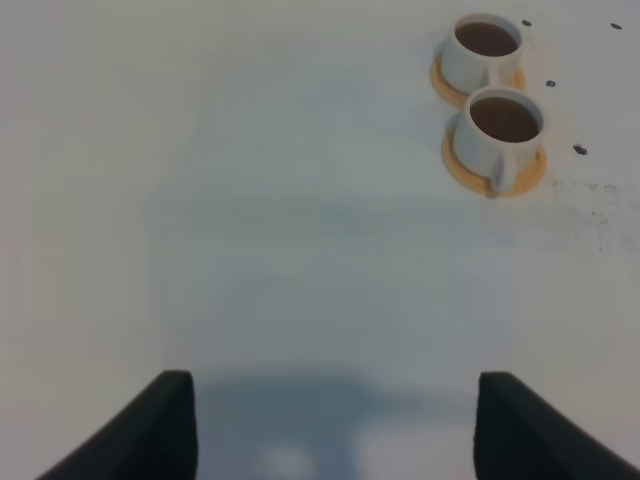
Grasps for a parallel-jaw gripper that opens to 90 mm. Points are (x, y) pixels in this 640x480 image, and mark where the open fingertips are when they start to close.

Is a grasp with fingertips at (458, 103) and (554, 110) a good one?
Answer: No

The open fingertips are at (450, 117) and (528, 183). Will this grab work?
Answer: Yes

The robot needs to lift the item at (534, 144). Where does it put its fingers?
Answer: [[440, 125], [548, 165]]

